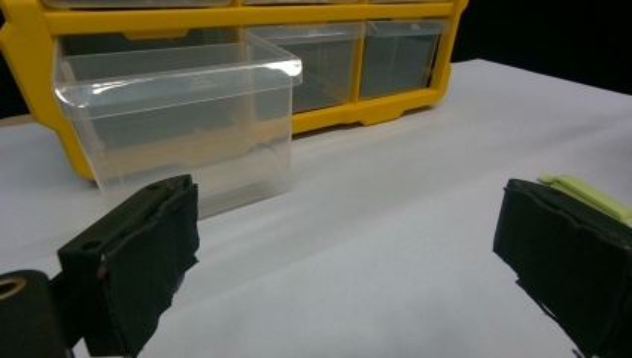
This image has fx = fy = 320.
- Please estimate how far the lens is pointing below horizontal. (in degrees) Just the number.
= 33
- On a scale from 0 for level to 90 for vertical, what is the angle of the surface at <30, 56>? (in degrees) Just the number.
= 87
